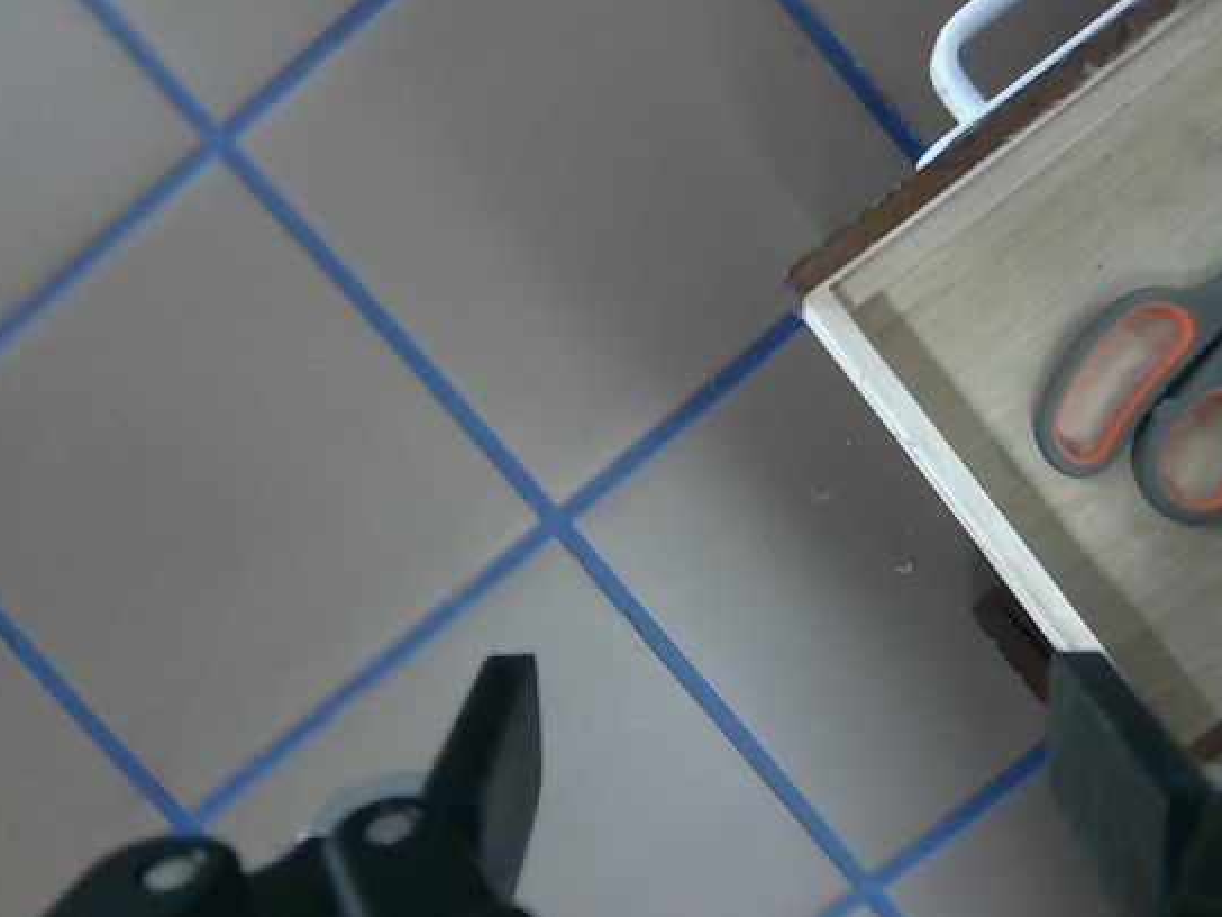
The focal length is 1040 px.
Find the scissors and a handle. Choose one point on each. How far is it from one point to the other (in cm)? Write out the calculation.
Scissors: pixel (1164, 369), depth ≈ 35.6 cm
Handle: pixel (1119, 367), depth ≈ 36.0 cm
Offset in the image plane ≈ 1.4 cm
Depth offset = 36.0 - 35.6 = 0.4 cm
Straight-line distance = √(offset in the image plane² + depth offset²) = √(1.4² + 0.4²) = 1.5 cm
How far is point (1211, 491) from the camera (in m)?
0.358
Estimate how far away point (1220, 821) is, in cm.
9.8
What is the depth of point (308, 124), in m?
0.494
